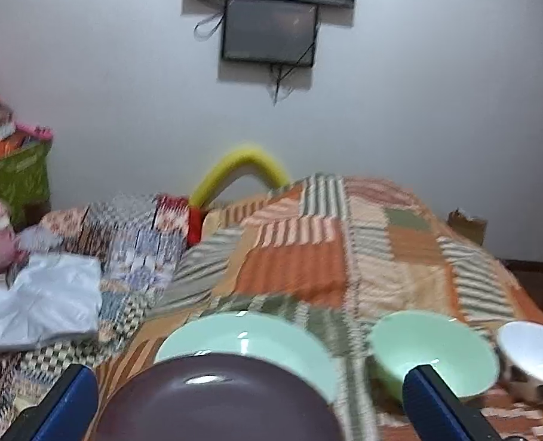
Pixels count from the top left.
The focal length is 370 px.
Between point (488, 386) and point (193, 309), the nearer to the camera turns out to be point (488, 386).
